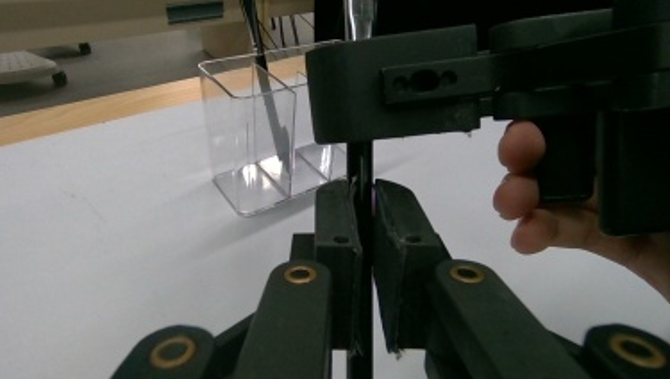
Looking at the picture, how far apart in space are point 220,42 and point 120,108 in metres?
1.570

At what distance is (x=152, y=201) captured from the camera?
0.299 metres

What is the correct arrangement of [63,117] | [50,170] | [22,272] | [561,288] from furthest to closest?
1. [63,117]
2. [50,170]
3. [561,288]
4. [22,272]

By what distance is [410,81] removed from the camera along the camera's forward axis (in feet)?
0.244

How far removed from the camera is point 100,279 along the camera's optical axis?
0.240 meters

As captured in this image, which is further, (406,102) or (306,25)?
(306,25)

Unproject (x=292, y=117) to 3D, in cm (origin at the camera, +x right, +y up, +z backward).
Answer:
(-3.0, 5.0, -26.5)

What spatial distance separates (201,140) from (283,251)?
160mm

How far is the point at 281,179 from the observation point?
0.297m

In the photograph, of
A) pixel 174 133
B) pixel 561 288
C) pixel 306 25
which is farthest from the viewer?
pixel 306 25

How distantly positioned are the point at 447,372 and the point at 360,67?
0.194ft

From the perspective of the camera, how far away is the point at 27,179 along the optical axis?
30.0 centimetres

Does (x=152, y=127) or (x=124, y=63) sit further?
(x=124, y=63)

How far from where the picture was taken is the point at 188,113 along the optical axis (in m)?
0.401

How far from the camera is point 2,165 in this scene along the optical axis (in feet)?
1.012

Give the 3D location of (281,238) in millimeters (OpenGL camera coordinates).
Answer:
(-40, -36, -284)

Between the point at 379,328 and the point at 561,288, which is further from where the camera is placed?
the point at 561,288

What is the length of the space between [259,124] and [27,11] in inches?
50.35

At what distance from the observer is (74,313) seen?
0.722 ft

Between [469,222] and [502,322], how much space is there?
0.278 m

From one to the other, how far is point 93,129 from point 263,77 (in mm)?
197

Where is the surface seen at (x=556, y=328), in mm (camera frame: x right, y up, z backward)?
(143, -89, -253)

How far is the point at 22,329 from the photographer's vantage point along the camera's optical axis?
20.9 cm
